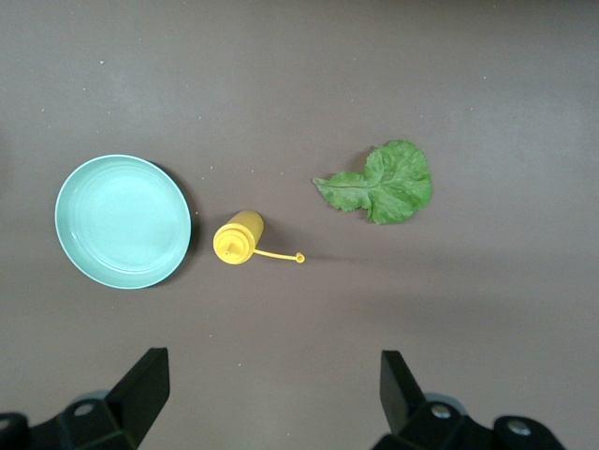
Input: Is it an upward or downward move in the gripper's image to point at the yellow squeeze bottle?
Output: up
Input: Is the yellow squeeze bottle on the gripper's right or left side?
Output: left
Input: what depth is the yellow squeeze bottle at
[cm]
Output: 40.2
